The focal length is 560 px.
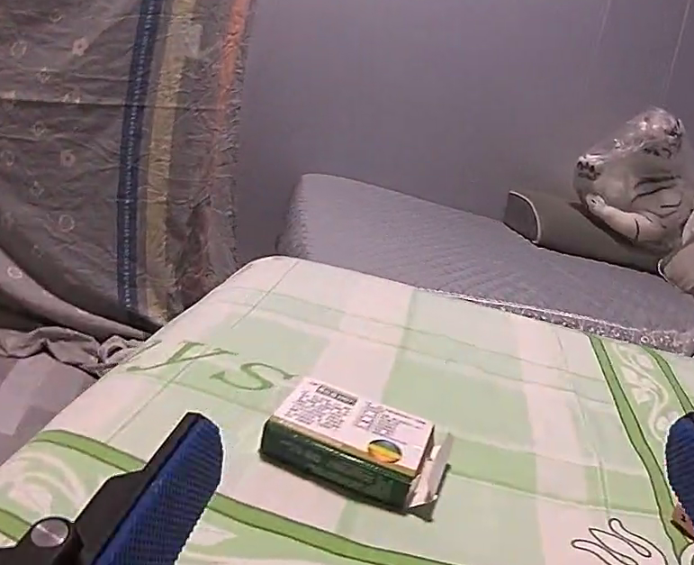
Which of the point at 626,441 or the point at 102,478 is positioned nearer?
the point at 102,478

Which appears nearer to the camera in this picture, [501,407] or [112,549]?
[112,549]

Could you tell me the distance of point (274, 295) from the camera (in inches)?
23.14

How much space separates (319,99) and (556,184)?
97.6 centimetres

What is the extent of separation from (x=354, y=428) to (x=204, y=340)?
0.176 meters

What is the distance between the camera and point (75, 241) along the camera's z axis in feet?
4.375

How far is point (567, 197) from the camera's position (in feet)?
6.505

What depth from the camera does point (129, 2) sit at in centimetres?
115.4

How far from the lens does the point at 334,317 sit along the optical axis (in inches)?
22.08

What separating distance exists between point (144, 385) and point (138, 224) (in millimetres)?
1070

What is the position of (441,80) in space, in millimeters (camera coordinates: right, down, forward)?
(320, -716, 1854)

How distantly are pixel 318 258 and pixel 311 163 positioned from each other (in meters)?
0.891

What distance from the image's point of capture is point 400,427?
354 mm

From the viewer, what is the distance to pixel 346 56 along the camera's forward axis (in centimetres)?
179.3

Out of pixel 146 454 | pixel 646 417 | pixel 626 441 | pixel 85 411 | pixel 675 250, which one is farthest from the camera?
pixel 675 250

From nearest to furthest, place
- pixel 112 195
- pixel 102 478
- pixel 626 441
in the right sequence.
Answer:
pixel 102 478 < pixel 626 441 < pixel 112 195

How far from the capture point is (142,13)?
1170 millimetres

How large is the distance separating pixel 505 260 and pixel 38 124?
1.298 meters

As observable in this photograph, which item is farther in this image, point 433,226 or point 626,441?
point 433,226

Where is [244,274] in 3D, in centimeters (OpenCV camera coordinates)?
(-12.1, -0.9, 64.1)

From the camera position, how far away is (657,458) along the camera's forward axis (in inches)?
15.96

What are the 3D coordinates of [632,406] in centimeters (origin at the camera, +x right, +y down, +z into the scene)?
(27.9, 12.8, 48.8)

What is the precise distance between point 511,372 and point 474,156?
1587mm
